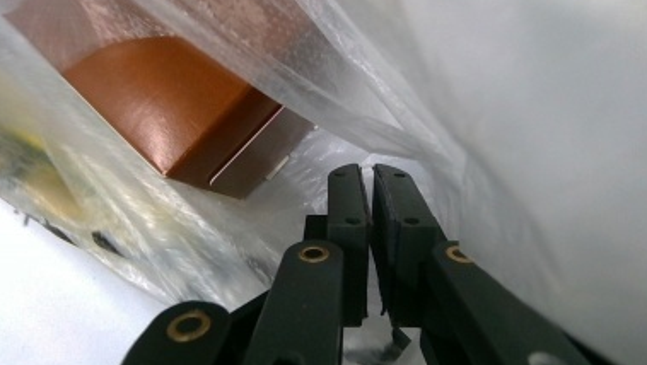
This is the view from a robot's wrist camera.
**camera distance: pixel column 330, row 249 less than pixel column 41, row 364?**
Yes

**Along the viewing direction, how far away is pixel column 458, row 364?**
6.2 centimetres

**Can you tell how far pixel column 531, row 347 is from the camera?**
4.9 centimetres

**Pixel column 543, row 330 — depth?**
5.2 centimetres

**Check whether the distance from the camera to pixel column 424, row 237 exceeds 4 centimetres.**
Yes

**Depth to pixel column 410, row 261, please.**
7.8 centimetres

